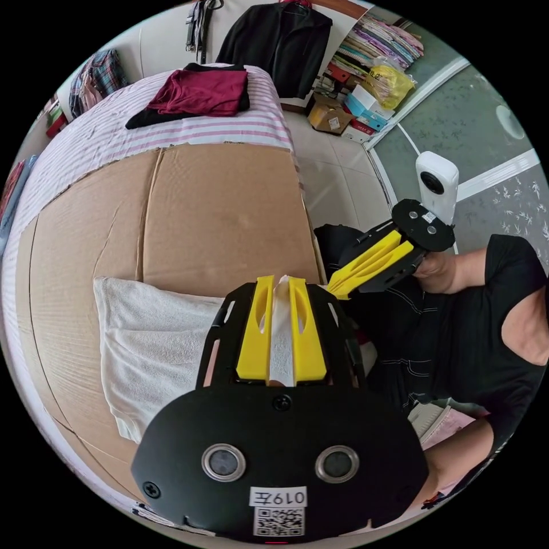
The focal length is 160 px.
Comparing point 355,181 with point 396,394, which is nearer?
point 396,394

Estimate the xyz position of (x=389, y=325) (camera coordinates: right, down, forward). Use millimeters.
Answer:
(381, 161, 463)

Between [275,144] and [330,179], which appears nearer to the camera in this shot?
[275,144]

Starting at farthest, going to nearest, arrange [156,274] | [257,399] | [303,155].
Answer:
[303,155] → [156,274] → [257,399]

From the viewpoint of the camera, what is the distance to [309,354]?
7.0cm

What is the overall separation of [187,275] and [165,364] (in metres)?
0.150

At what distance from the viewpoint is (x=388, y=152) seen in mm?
1383

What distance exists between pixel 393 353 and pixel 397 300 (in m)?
0.253

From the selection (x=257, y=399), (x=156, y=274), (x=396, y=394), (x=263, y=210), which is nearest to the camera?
(x=257, y=399)

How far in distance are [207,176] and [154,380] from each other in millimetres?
388

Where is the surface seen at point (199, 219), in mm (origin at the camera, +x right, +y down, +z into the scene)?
(-144, -108, 261)

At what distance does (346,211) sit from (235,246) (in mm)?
1403

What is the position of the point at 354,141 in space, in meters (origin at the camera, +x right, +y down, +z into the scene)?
(1.085, -1.940, 1.632)

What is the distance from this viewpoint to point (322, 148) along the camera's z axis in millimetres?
1419

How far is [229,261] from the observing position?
0.269 metres

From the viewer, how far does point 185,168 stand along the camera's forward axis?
0.853ft

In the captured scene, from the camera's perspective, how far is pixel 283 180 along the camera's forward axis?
1.051 ft

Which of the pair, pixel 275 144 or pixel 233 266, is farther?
pixel 275 144

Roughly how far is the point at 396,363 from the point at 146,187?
36.89 inches

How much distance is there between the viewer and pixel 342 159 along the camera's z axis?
1.472m

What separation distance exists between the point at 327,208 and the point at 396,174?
1.188 meters

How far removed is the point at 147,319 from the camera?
20.3 centimetres

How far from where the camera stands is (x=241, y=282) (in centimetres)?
26.9
